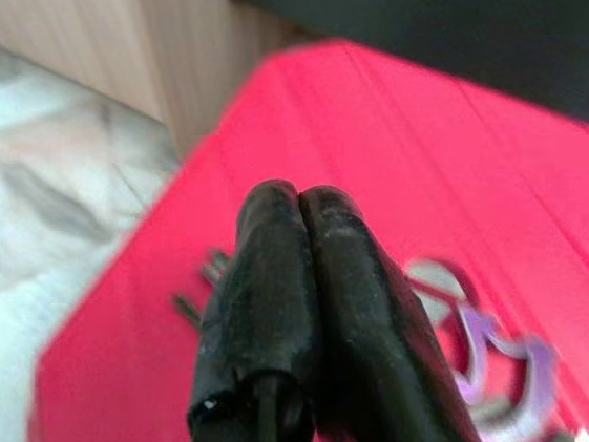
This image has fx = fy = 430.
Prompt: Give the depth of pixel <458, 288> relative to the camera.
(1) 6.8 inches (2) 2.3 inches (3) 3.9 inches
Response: 1

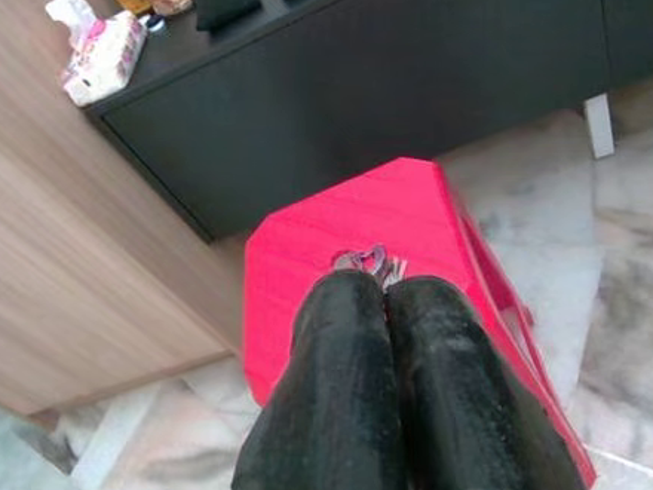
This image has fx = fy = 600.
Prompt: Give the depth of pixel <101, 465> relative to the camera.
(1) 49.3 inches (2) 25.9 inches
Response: 1

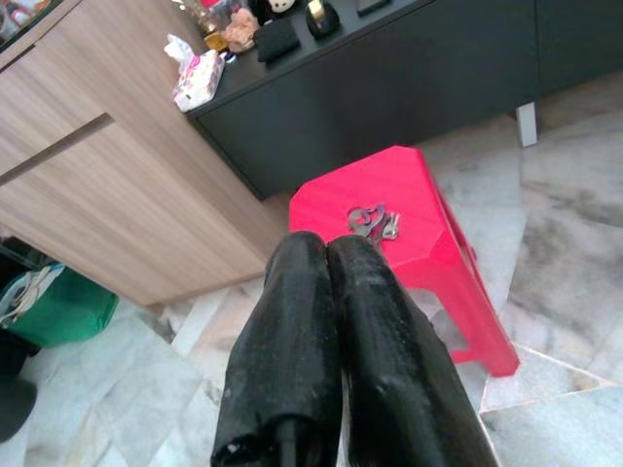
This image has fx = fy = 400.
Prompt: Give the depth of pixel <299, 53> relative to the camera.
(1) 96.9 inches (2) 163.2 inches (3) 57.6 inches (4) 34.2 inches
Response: 4

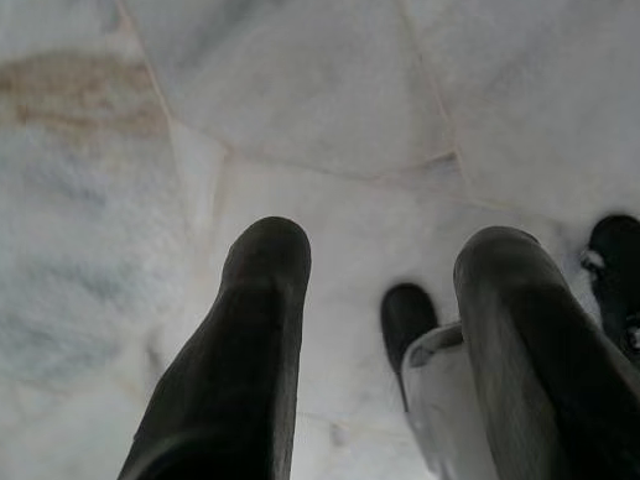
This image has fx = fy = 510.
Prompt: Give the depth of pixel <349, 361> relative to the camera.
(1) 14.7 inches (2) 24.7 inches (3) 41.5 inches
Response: 2

